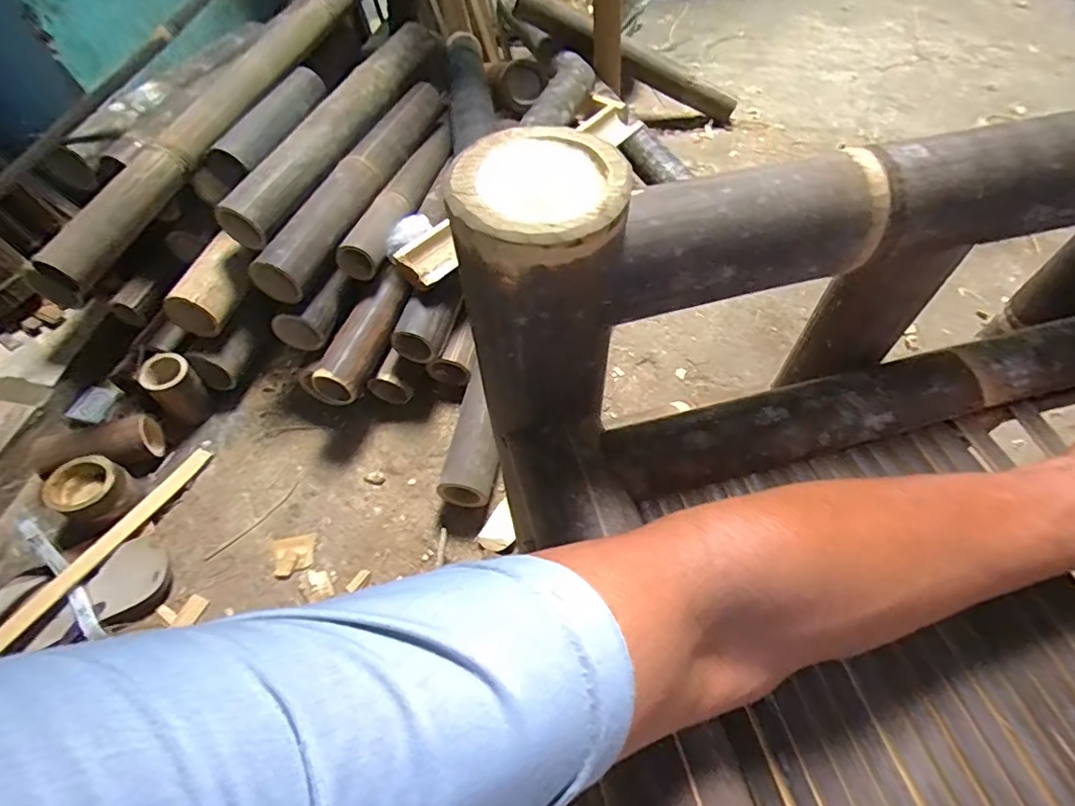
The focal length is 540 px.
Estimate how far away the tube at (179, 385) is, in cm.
73.0
